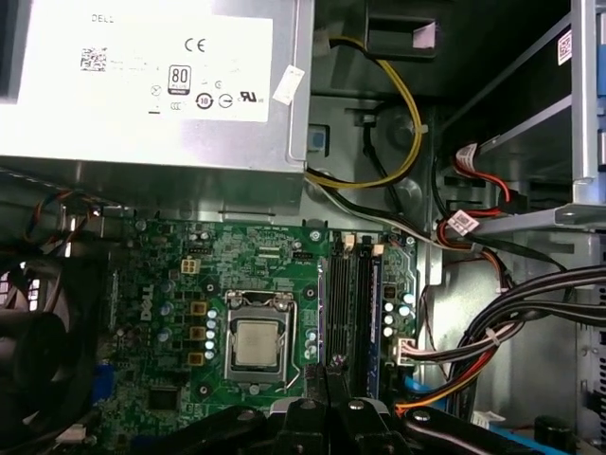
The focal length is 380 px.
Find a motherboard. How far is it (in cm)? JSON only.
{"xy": [222, 308], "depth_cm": 28.1}
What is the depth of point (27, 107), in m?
0.145
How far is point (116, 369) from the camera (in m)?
0.276
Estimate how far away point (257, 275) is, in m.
0.284
